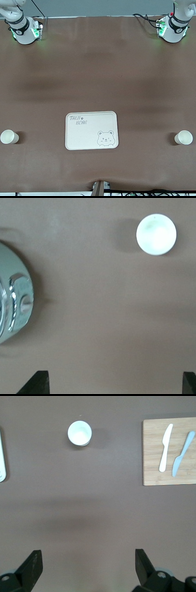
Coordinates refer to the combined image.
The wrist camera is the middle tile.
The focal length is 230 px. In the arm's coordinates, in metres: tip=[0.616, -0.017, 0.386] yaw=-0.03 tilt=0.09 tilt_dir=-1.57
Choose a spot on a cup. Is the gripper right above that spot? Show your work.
Cup: pixel (156, 234)
Spot straight below the gripper: (125, 294)
Offset right in the picture ≈ 0.067 m
Offset up in the picture ≈ 0.134 m
Picture right, in the arm's axes = (cos(yaw), sin(yaw)) = (cos(-0.03), sin(-0.03)) = (1.000, -0.030)
Picture up, in the arm's axes = (-sin(yaw), cos(yaw)) = (0.030, 1.000)
Move = offset right × picture right + offset up × picture up = 0.067 × (1.000, -0.030) + 0.134 × (0.030, 1.000) = (0.071, 0.132) m
Target = tip + move = (0.616, -0.017) + (0.071, 0.132) = (0.687, 0.115) m
Length of the move = √(0.071² + 0.132²) = 0.150 m
Lined up (within 0.02 m)? 0.150 ≥ 0.02, so no
